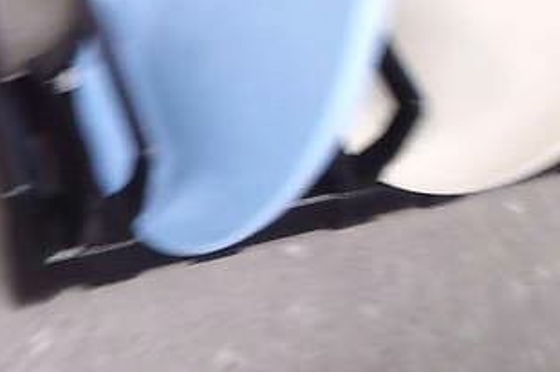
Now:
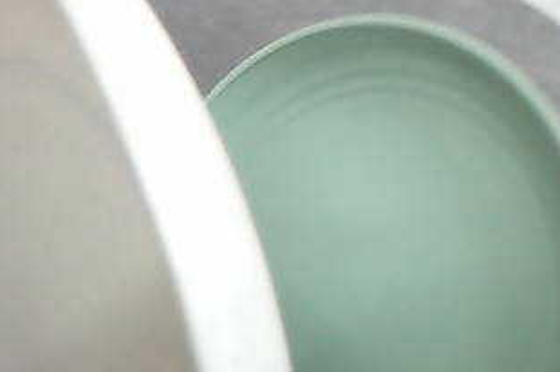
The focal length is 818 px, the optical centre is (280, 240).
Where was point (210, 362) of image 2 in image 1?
moved
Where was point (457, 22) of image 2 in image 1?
out of view
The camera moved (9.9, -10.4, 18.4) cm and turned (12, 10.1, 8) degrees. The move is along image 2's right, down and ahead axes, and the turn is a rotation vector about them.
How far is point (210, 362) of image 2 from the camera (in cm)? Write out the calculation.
Same point in image 1: it moved, so can't triangulate
Estimated depth ≈ 8.0 cm
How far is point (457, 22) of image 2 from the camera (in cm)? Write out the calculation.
Same point in image 1: out of view, so can't triangulate
Estimated depth ≈ 80.4 cm
